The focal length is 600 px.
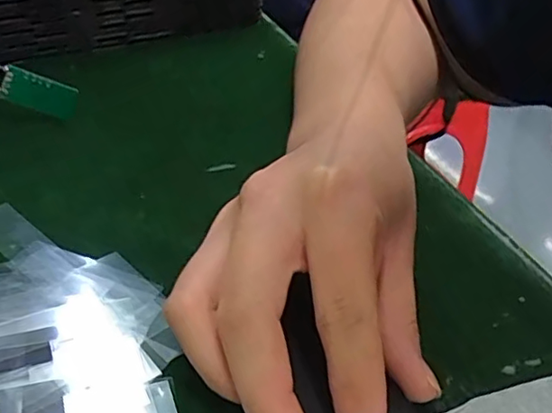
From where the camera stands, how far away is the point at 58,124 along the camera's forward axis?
330 millimetres

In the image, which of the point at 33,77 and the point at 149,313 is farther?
the point at 33,77

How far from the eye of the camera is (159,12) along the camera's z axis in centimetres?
42.2

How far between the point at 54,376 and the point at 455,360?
5.39 inches

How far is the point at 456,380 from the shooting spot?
20.1cm

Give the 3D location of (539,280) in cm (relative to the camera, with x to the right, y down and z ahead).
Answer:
(10.6, 3.1, 24.7)

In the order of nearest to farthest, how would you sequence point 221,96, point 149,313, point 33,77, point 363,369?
point 363,369
point 149,313
point 33,77
point 221,96

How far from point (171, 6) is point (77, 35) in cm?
6.7

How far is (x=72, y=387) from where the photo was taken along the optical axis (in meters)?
0.184

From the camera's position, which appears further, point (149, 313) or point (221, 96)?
point (221, 96)

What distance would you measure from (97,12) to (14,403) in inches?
11.42

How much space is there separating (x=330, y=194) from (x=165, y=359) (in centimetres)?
7.9

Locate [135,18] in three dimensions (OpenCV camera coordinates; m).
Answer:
(-0.093, -0.121, 0.416)

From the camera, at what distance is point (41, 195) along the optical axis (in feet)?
0.887

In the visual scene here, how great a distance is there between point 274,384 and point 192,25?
32.9cm

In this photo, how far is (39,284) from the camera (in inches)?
8.80

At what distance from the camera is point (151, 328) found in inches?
8.26

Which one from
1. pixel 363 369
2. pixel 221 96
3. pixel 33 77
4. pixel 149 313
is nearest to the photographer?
pixel 363 369

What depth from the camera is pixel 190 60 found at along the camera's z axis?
421 mm

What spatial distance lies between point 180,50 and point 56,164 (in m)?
0.164

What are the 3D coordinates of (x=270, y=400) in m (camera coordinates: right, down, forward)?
(-0.002, 0.055, 0.164)

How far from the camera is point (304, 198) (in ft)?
0.606
